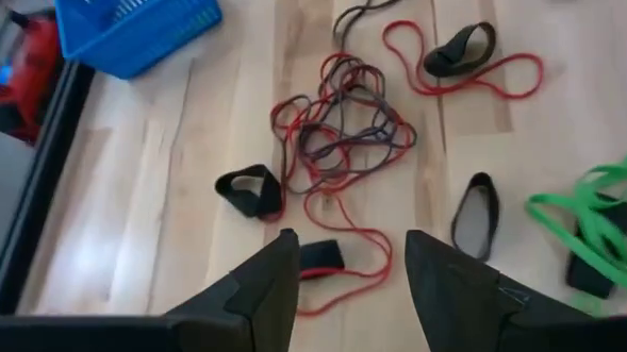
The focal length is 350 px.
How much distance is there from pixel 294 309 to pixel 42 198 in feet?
1.121

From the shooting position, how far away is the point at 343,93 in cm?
27.5

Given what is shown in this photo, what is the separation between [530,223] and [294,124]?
0.585 feet

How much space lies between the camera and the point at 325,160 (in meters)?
0.260

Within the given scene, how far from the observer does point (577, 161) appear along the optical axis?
0.207m

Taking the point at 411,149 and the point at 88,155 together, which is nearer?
the point at 411,149

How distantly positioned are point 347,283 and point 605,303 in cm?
14.2

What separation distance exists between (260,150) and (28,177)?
233 mm

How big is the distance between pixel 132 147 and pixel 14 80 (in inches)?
53.32

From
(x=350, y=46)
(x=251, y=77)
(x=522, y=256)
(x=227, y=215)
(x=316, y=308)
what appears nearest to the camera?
(x=522, y=256)

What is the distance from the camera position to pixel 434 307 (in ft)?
0.270

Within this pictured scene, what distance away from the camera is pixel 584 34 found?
23.4 centimetres

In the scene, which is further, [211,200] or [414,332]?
[211,200]

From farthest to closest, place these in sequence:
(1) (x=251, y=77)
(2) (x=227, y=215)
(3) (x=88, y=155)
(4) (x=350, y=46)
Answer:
(3) (x=88, y=155) → (1) (x=251, y=77) → (4) (x=350, y=46) → (2) (x=227, y=215)

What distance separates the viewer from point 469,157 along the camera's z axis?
0.749 ft

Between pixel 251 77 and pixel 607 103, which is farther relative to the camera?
pixel 251 77

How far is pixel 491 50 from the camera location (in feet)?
0.789

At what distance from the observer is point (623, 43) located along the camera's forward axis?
22.4cm

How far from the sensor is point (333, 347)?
21.2 cm

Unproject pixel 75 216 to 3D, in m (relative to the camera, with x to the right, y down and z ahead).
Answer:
(-0.219, 0.037, 0.319)

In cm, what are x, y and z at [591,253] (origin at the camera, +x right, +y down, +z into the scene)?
(14.4, 4.0, 17.2)

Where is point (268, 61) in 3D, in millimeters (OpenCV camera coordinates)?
(-40, -104, 315)

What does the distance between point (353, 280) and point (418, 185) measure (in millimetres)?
77
